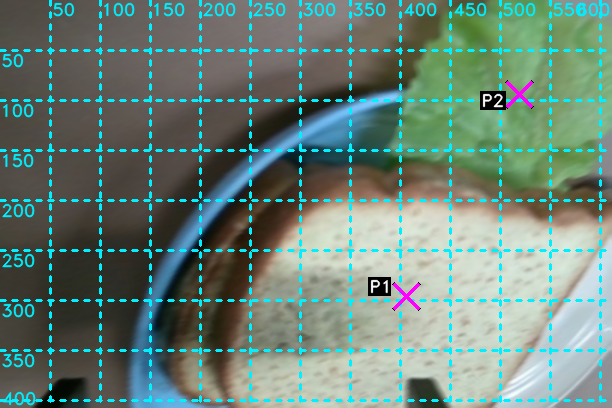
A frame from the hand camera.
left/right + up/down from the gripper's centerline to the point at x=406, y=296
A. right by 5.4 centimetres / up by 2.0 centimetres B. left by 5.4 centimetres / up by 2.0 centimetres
A
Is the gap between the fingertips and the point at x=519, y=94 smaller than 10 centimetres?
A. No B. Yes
A
